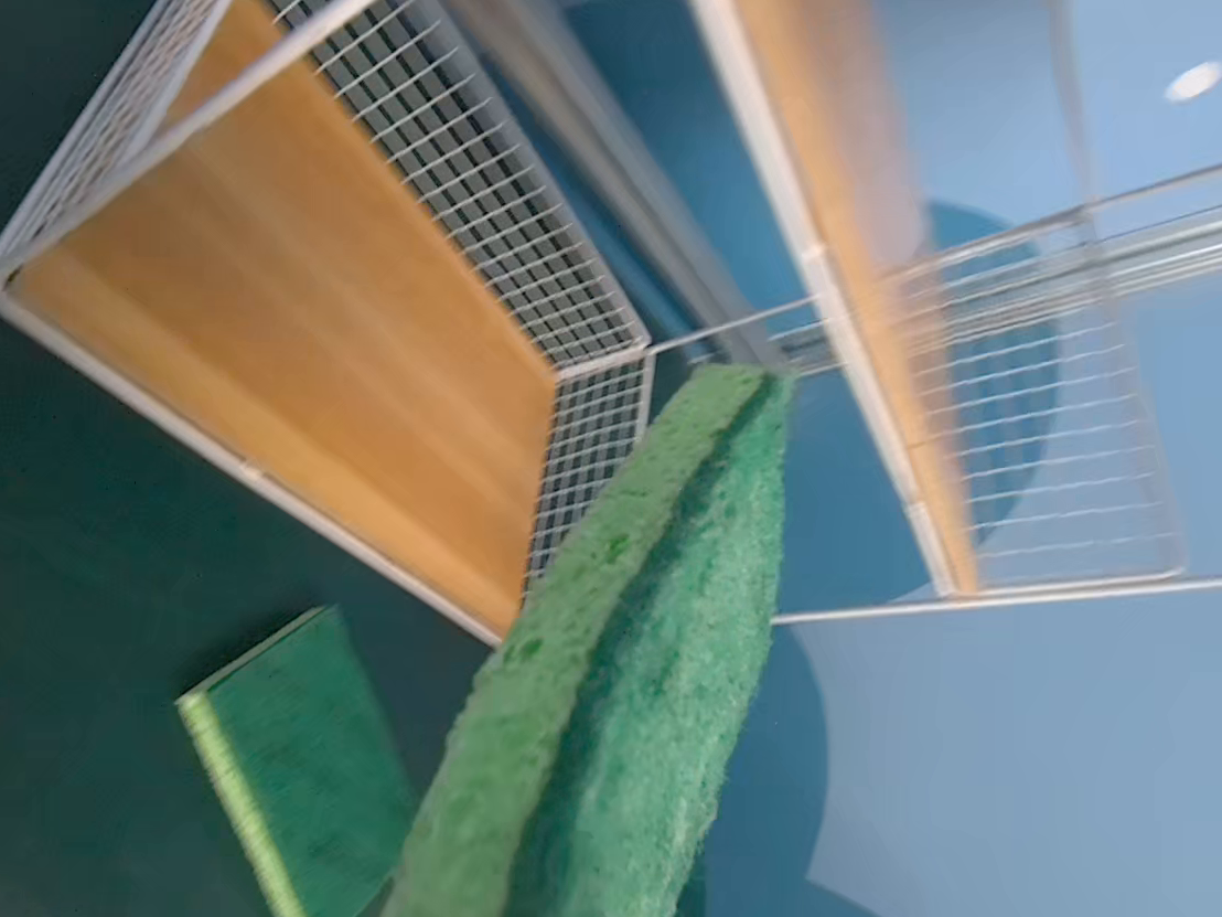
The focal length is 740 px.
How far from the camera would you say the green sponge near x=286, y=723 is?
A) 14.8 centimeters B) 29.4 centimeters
B
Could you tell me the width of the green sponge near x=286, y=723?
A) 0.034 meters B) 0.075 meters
B
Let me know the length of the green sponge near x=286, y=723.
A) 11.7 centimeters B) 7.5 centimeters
A
